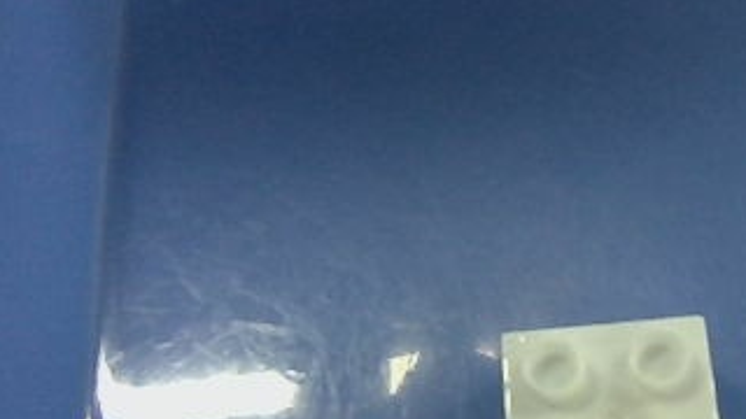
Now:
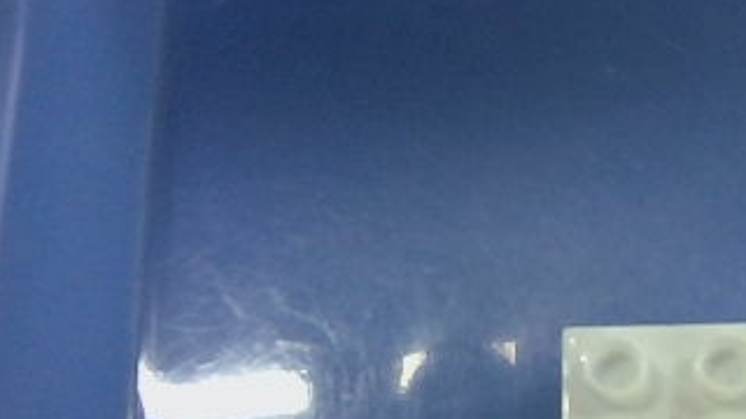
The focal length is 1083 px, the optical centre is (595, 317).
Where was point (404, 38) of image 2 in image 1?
[358, 31]
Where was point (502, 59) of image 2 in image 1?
[453, 51]
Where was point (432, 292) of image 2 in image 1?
[383, 274]
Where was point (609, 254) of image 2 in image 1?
[554, 239]
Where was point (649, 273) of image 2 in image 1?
[592, 256]
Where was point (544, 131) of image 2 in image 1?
[492, 120]
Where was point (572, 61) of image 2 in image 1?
[520, 53]
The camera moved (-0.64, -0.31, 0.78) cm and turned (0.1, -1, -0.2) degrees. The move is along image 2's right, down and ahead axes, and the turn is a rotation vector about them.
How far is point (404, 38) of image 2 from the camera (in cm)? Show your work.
In image 1: (358, 31)
Lens distortion: small
With the camera's turn undone = (358, 31) rotated by (-0.1, 1, 0.2) degrees = (379, 33)
Shift in x = 379 - 404 = -25 px
Pixels from centre = 379 - 595 = -216 px
Depth = (focal length · move right - pixels from centre · move ahead) / shift = (1083 · (-0.64) - (-216) · 0.78) / (-25) = (-693.12 - (-168.48)) / (-25) = -524.64 / (-25) = 21.0 cm
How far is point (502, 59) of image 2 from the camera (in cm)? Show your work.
In image 1: (453, 51)
Lens distortion: small
With the camera's turn undone = (453, 51) rotated by (-0.1, 1, 0.2) degrees = (473, 53)
Shift in x = 473 - 502 = -29 px
Pixels from centre = 473 - 595 = -122 px
Depth = (focal length · move right - pixels from centre · move ahead) / shift = (1083 · (-0.64) - (-122) · 0.78) / (-29) = (-693.12 - (-95.16)) / (-29) = -597.96 / (-29) = 20.6 cm
